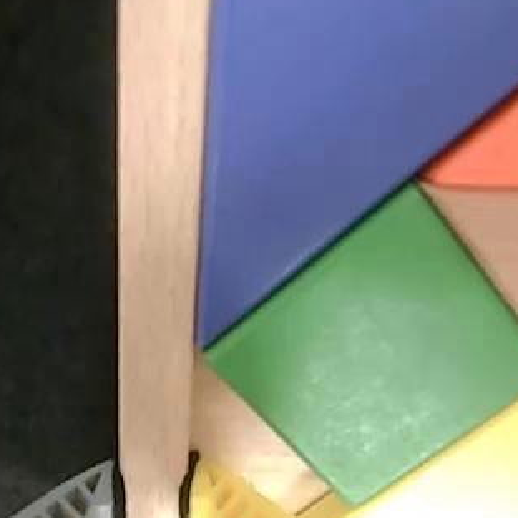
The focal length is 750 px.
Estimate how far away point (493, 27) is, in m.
0.088
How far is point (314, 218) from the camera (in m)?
0.095
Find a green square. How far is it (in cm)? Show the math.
Pixel: (374, 354)
Edge pixels: (284, 437), (483, 278)
Apparent size = sqrt((483 - 284)^2 + (437 - 278)^2) = 255 px
True size ≈ 3.4 cm
Distance = focal length * true size / apparent size = 750 * 3.4 / 255 = 10.0 cm
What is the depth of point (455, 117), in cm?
9.1
